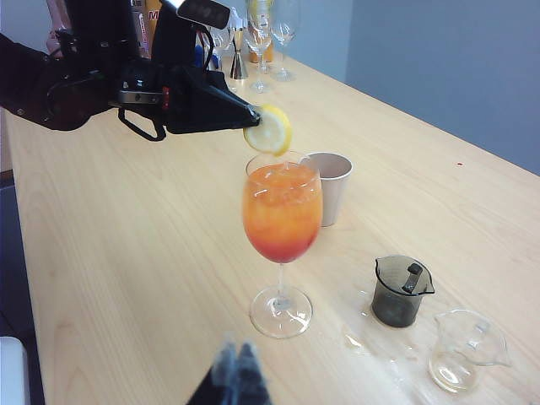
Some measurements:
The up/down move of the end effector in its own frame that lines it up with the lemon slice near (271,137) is 0.051 m down.
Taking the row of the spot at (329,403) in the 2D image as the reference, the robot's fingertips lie above it.
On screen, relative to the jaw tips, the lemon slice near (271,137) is higher.
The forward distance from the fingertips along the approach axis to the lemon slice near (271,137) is 0.265 m.
